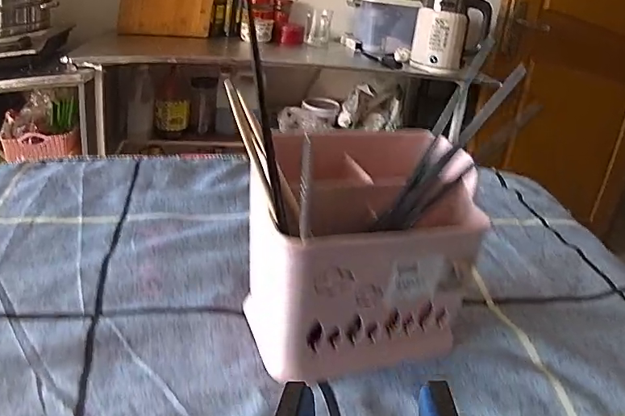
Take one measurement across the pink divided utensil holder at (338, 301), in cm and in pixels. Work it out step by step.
True size ≈ 17.1 cm
Edges: (366, 132), (366, 370)
Size in the image = 370 - 132 = 238 px
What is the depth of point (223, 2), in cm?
136.6
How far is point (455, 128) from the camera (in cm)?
140.9
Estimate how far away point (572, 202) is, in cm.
183.8
